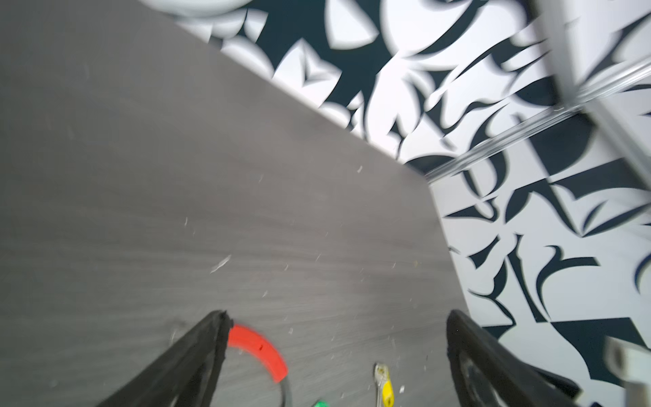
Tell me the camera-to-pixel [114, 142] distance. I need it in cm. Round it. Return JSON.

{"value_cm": 23}

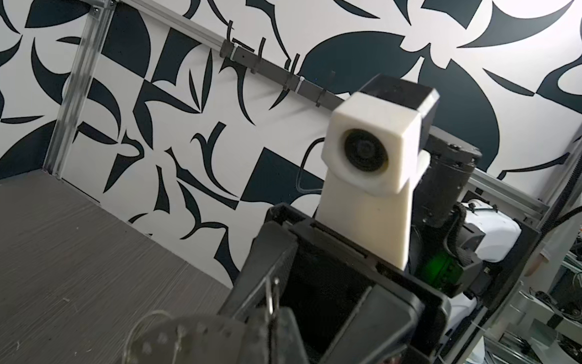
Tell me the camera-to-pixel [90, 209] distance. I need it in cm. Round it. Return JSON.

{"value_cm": 75}

